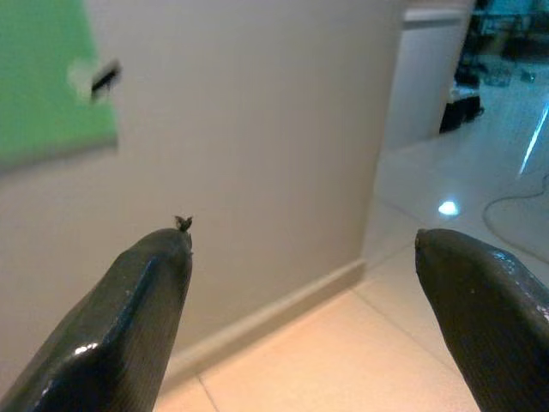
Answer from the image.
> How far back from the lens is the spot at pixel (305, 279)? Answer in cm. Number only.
96.4
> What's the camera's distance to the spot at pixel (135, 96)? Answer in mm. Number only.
502
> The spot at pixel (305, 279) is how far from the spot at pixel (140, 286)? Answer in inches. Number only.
36.3
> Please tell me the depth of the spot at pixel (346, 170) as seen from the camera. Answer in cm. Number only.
88.0
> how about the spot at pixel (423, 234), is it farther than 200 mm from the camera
nope
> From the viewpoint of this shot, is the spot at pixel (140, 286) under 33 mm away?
nope
